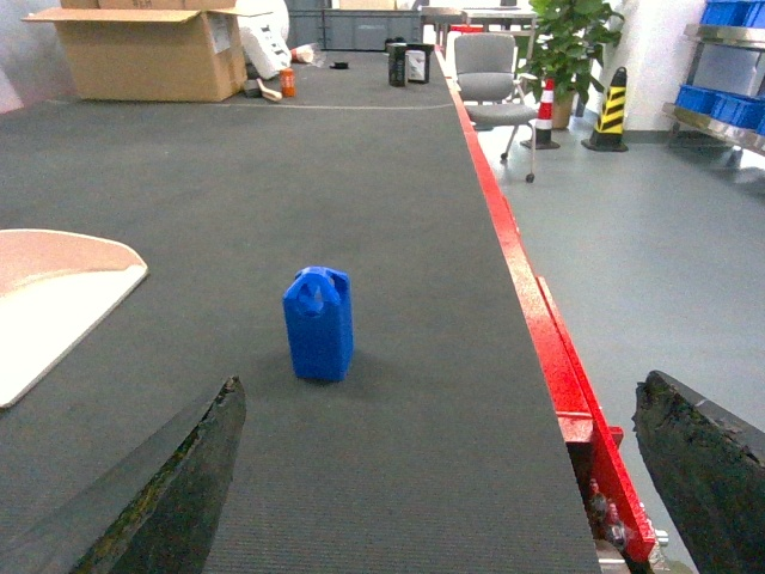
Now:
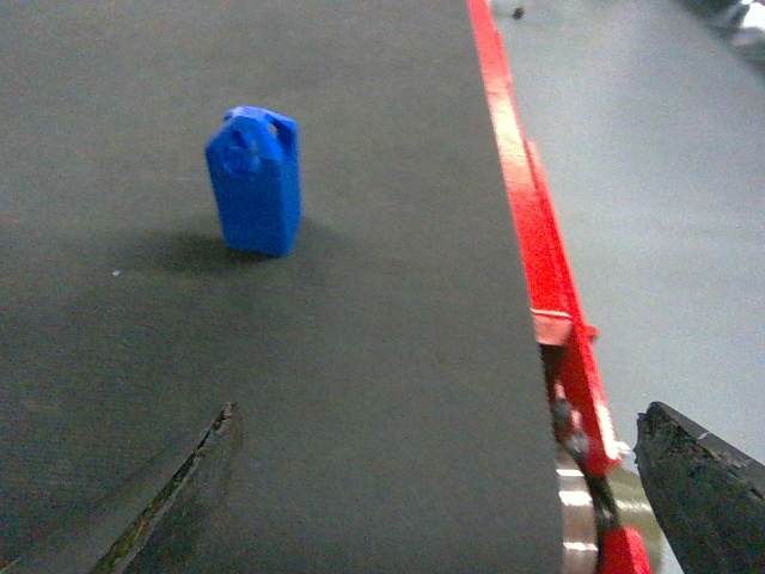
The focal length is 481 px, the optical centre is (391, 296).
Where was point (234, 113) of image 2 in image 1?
[304, 271]
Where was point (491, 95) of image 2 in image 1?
[504, 244]
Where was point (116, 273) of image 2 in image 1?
hidden
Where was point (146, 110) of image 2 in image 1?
[229, 279]
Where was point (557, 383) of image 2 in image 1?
[592, 481]
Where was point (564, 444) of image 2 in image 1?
[605, 536]
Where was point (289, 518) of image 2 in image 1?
out of view
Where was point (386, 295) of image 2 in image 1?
[427, 407]
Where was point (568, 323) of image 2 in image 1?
[591, 422]
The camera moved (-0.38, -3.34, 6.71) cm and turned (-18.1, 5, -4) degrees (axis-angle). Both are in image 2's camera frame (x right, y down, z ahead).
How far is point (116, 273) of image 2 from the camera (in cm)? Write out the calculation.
Match in image 1: hidden, so can't triangulate
Depth by eye ≈ 30.8 cm
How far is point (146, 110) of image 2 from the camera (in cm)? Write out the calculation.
Match in image 1: (229, 279)
Lens distortion: small
With the camera's turn undone = (229, 279) rotated by (18.1, -5, 4) degrees = (175, 102)
Parallax in x = 175 - 146 = 29 px
Pixels from centre = 175 - 391 = -216 px
Depth = (focal length × move right - pixels from centre × move ahead) / parallax = (481 × (-0.38) - (-216) × 6.71) / 29 = (-182.78 - (-1449.36)) / 29 = 1266.58 / 29 = 43.7 cm
